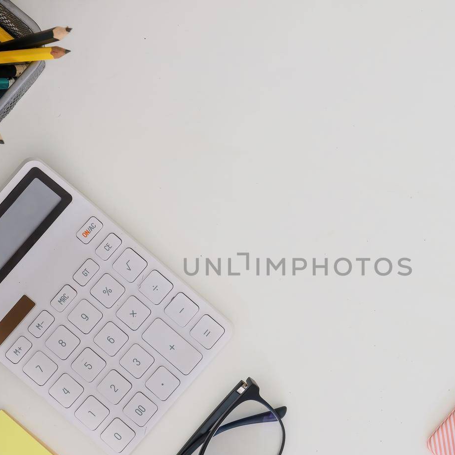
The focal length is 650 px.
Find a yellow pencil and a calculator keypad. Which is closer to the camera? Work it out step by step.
Yellow pencil: pixel (2, 57), depth ≈ 34.6 cm
Calculator keypad: pixel (116, 340), depth ≈ 43.4 cm
Depths: 34.6 < 43.4
Answer: yellow pencil
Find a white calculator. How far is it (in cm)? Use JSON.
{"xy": [76, 309], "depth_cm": 43.2}
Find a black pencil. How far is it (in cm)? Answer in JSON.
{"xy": [28, 40], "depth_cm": 35.3}
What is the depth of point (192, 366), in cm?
43.4
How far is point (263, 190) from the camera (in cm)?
44.3
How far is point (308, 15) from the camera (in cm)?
44.2
